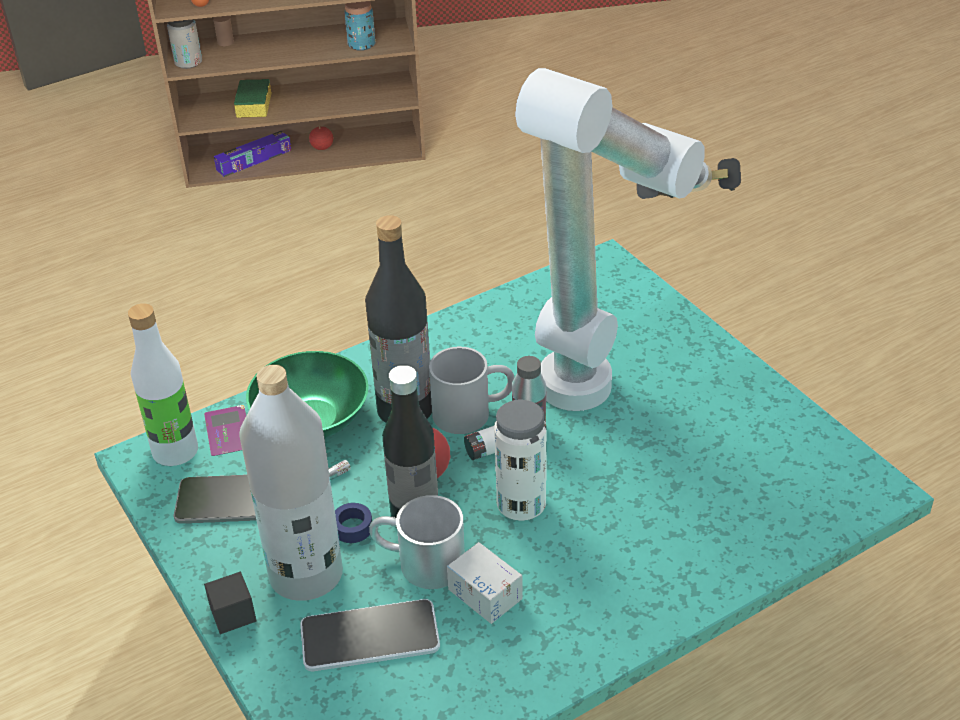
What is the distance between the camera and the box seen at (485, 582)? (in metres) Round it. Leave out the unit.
1.5
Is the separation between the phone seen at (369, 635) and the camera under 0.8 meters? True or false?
False.
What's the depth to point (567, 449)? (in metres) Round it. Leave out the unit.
1.7
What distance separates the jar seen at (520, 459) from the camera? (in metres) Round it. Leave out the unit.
1.6
